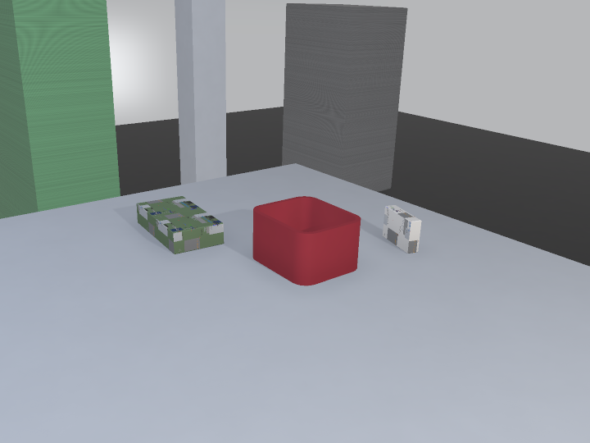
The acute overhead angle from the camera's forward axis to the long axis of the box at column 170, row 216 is 35 degrees.
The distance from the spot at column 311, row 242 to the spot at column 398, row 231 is 0.179 m.
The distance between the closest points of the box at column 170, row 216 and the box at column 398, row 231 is 0.226 m.
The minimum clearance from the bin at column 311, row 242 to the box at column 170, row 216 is 0.053 m.
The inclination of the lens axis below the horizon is 21 degrees.
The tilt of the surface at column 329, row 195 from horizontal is 0 degrees.
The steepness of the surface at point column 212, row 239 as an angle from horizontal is 90 degrees.
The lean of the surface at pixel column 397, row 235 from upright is 0 degrees.
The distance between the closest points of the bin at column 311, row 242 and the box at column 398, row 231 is 0.083 m.
